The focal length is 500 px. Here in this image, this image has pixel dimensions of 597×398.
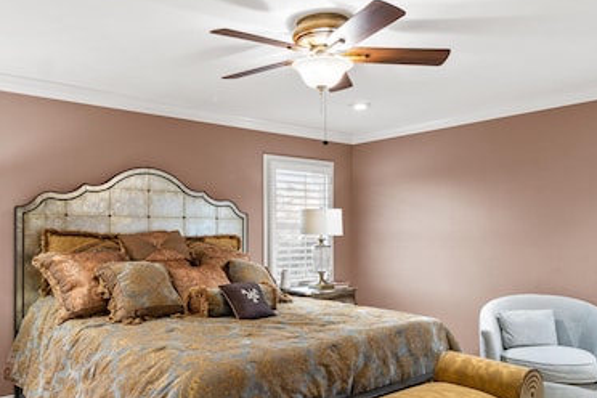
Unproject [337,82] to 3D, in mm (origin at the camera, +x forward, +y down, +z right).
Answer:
(2894, -646, 208)

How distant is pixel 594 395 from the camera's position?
3603 mm

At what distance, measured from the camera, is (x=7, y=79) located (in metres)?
3.59

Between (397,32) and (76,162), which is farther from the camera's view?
(76,162)

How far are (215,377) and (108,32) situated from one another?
2.09m

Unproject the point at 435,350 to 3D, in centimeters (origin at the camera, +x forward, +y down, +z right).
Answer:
(305, 94, 83)

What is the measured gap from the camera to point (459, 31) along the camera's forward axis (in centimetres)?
307

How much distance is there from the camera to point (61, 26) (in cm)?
280

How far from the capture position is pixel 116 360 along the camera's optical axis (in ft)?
7.34

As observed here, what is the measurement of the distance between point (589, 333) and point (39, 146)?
15.0 ft

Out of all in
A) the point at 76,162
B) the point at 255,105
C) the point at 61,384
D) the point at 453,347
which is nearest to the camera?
the point at 61,384

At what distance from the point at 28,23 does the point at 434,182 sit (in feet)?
13.2

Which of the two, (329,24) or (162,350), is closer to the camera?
(162,350)

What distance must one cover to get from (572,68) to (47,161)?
397 cm

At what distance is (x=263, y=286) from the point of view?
365 cm

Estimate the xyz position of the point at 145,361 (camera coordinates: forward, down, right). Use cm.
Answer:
(212, 73, -69)

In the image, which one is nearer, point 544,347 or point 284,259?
point 544,347

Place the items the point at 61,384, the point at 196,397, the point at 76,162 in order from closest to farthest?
the point at 196,397, the point at 61,384, the point at 76,162

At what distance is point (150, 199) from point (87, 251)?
0.83 meters

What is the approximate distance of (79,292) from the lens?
10.0ft

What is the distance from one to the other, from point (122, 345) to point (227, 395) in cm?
66

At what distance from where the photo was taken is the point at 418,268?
5.47 m

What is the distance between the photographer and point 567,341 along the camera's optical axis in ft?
13.7
